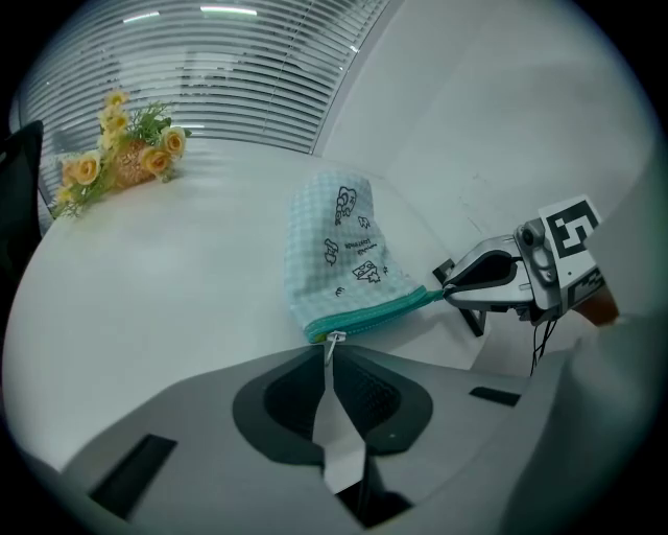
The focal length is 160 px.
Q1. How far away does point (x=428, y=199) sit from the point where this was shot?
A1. 43.9cm

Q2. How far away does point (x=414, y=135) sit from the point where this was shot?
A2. 43.2cm

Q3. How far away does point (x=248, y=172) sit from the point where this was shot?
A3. 25.0cm

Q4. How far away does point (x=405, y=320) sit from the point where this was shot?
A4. 17.7cm

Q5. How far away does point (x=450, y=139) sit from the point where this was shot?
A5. 33.1cm

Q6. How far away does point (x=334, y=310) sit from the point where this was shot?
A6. 12.9cm

